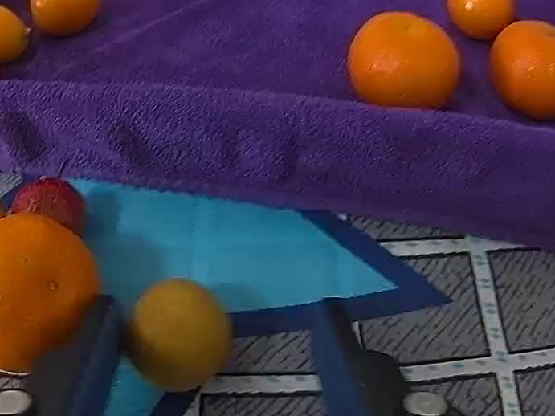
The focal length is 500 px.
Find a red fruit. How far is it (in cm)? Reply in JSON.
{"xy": [48, 196], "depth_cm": 14.2}
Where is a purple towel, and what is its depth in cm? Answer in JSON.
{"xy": [231, 58], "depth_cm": 19.6}
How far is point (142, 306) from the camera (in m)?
0.113
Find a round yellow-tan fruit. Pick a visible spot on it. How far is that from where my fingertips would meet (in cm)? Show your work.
Where the fingertips would meet: pixel (220, 319), depth ≈ 12.9 cm
Round yellow-tan fruit: pixel (177, 330), depth ≈ 10.7 cm
Ahead = object depth - fingertip depth = 10.7 - 12.9 = -2.2 cm
Right of the fingertips ≈ -1.0 cm
Down from the fingertips ≈ -0.4 cm
Distance = √(ahead² + right² + down²) = √((-2.2)² + (-1.0)² + (-0.4)²) = 2.4 cm
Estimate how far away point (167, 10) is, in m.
0.224
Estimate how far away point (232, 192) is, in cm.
15.3
